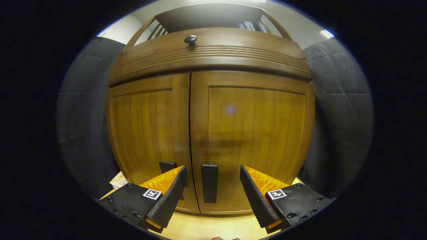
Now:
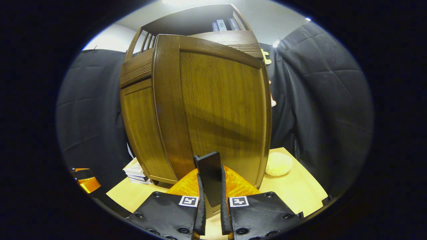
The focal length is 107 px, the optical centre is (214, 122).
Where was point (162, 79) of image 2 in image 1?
moved
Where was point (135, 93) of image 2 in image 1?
[126, 97]
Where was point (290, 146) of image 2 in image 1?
hidden
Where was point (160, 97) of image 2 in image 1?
moved
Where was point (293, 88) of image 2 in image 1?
hidden
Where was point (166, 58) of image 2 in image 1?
moved
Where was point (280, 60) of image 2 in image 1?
hidden
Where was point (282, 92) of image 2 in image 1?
hidden
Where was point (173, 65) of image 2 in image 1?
moved
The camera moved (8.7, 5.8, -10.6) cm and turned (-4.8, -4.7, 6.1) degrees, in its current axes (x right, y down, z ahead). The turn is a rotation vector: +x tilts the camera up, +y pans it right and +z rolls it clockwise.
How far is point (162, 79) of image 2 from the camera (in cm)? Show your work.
Same point in image 1: it moved, so can't triangulate
Depth by eye ≈ 10.6 cm
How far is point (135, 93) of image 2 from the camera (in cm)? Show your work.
Same point in image 1: (126, 97)
Lens distortion: too large to triangulate
Depth by eye ≈ 29.9 cm
